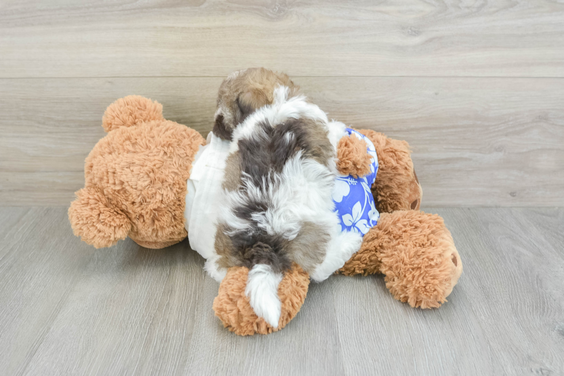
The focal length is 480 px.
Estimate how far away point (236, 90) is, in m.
0.509
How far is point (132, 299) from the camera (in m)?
0.539
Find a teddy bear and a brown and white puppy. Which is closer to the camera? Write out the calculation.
Teddy bear: pixel (166, 186), depth ≈ 53.3 cm
Brown and white puppy: pixel (277, 188), depth ≈ 48.1 cm
Compare the depths: 48.1 < 53.3
Closer to the camera: brown and white puppy
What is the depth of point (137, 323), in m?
0.507
